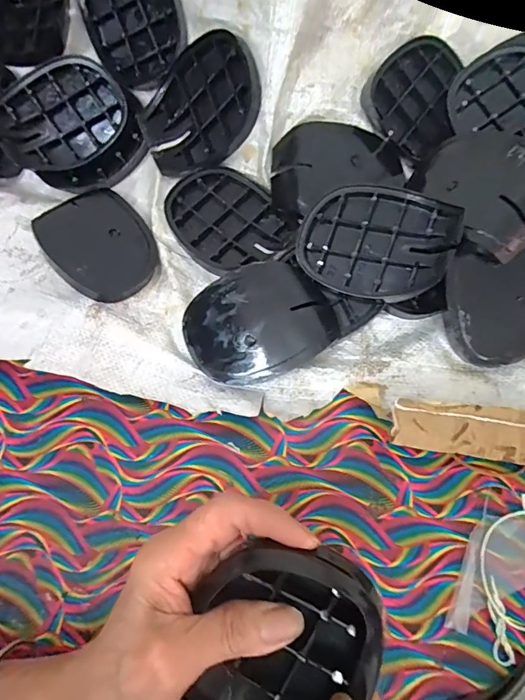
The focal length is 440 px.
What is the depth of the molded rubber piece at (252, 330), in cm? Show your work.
Endpoints: (192, 359), (324, 293)
Actual size ≈ 11.8 cm
Size in pixels = √((324 - 192)² + (359 - 293)²) = 148 px
Depth = focal length × actual size / size in pixels = 440 × 11.8 / 148 = 35.1 cm
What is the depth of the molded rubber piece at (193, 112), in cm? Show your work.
Endpoints: (247, 44), (161, 174)
Actual size ≈ 13.7 cm
Size in pixels = √((247 - 161)² + (174 - 44)²) = 156 px
Depth = focal length × actual size / size in pixels = 440 × 13.7 / 156 = 38.6 cm
